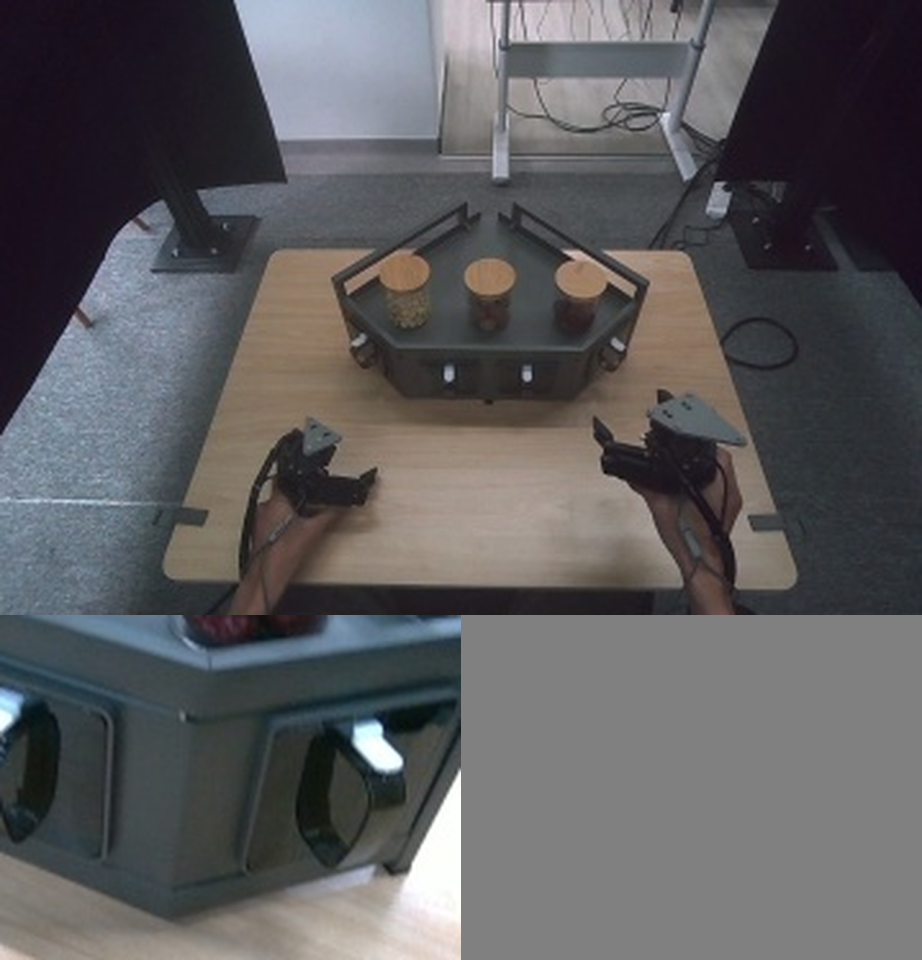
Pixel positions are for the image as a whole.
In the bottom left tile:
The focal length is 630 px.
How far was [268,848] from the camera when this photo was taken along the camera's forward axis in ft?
0.846

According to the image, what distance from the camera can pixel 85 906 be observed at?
0.903 feet

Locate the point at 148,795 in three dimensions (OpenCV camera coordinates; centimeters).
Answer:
(-2.9, 0.3, 22.5)

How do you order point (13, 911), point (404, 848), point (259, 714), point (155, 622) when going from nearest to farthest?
point (259, 714)
point (155, 622)
point (13, 911)
point (404, 848)

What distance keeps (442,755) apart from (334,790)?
5.8 centimetres

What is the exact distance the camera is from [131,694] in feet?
0.661

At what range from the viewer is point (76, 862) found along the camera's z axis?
0.264 m

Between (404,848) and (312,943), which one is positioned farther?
(404,848)

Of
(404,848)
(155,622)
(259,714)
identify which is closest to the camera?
(259,714)

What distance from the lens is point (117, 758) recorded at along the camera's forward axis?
0.219 metres

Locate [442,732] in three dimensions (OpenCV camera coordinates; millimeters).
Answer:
(81, -21, 258)

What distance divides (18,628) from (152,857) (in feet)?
0.320

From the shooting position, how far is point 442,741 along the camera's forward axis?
263 millimetres

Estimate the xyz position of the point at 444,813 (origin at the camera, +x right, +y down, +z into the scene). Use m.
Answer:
(0.118, 0.015, 0.366)

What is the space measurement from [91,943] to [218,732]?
0.114 m

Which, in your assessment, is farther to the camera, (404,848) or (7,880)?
(404,848)

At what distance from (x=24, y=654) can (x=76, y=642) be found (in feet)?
0.075

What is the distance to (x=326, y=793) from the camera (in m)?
0.245

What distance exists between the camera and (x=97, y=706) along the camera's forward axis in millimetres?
204

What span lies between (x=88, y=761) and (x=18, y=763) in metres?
0.026

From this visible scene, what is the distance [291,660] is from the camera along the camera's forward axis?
19.9 centimetres

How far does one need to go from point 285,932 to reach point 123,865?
8.1cm
